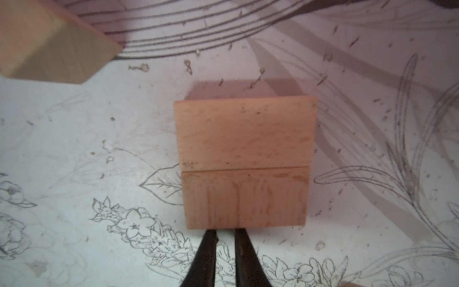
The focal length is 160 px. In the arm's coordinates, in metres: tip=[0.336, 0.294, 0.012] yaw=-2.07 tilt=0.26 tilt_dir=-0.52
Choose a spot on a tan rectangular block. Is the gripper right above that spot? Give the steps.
Tan rectangular block: at (241, 198)
Spot straight below the gripper: (227, 229)
Offset right in the picture ≈ 0.006 m
Offset up in the picture ≈ 0.028 m
Picture right, in the arm's axes = (cos(yaw), sin(yaw)) = (cos(-2.07), sin(-2.07)) = (-0.479, -0.878)
Picture up, in the arm's axes = (-sin(yaw), cos(yaw)) = (0.878, -0.479)
Move = offset right × picture right + offset up × picture up = 0.006 × (-0.479, -0.878) + 0.028 × (0.878, -0.479) = (0.022, -0.019) m
New position = tip + move = (0.336, 0.294) + (0.022, -0.019) = (0.358, 0.275) m
Length of the move = √(0.022² + (-0.019)²) = 0.029 m
Lined up (within 0.02 m)? 0.029 ≥ 0.02, so no
